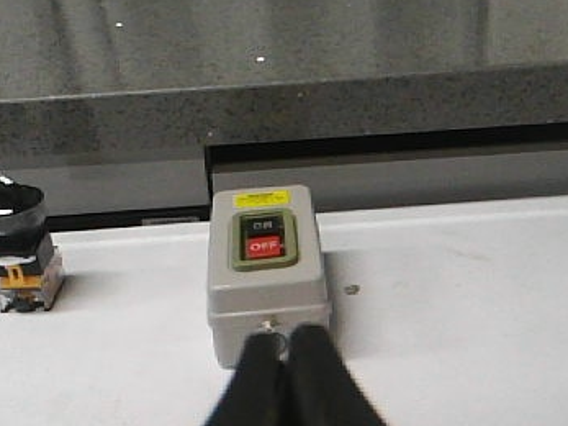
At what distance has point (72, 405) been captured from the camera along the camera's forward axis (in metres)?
0.39

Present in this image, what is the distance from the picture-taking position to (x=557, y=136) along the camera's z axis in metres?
0.53

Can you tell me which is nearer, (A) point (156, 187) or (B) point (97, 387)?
(B) point (97, 387)

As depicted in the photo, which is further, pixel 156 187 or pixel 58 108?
pixel 156 187

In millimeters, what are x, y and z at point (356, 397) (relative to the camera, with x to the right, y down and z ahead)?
(8, 21, 93)

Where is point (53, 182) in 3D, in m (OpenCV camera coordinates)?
(-0.151, -0.020, 0.528)

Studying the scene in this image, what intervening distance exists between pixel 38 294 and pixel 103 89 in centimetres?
13.4

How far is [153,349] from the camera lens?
0.42 metres

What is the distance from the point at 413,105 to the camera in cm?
50.1

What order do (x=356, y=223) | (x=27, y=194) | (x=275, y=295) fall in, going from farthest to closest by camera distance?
(x=356, y=223), (x=27, y=194), (x=275, y=295)

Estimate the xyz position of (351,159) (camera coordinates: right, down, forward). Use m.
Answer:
(0.045, -0.035, 0.534)

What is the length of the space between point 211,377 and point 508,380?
0.466ft

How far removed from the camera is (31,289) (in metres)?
0.45

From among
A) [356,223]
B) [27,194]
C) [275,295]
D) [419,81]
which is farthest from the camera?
[356,223]

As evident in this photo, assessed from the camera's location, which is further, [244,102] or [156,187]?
[156,187]

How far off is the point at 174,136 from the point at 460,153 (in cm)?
18.8

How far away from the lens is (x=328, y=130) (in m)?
0.51

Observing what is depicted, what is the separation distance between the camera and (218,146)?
53.3 cm

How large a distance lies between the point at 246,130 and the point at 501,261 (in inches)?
6.85

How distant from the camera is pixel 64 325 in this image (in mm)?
448

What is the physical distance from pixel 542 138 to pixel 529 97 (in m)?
0.04

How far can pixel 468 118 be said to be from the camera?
506 millimetres

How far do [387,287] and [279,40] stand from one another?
0.21 m
